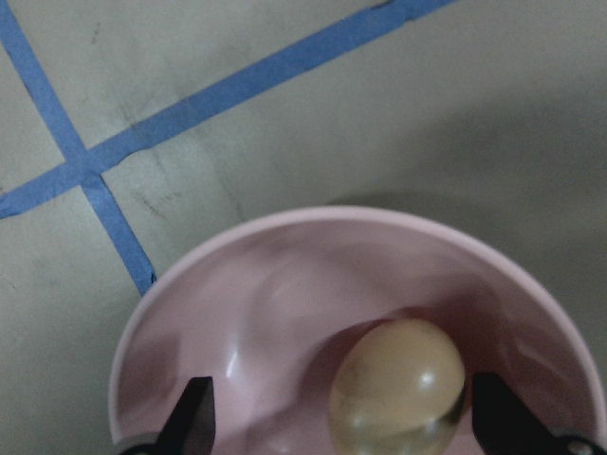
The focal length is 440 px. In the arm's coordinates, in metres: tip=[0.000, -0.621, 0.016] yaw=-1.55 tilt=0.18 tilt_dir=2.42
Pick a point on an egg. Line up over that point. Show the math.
Egg: pixel (396, 388)
Where the gripper would land: (339, 386)
Gap right in the image: about 0.019 m
Gap up in the image: about 0.011 m
Image right, in the arm's axes = (cos(yaw), sin(yaw)) = (cos(-1.55), sin(-1.55)) = (0.021, -1.000)
Image up, in the arm's axes = (-sin(yaw), cos(yaw)) = (1.000, 0.021)
Move = gap right * image right + gap up * image up = 0.019 * (0.021, -1.000) + 0.011 * (1.000, 0.021) = (0.011, -0.019) m
New position = tip + move = (0.000, -0.621) + (0.011, -0.019) = (0.011, -0.640) m
Distance to move = sqrt(0.011^2 + (-0.019)^2) = 0.022 m
Already lined up (within 0.02 m)? 0.022 >= 0.02, so no
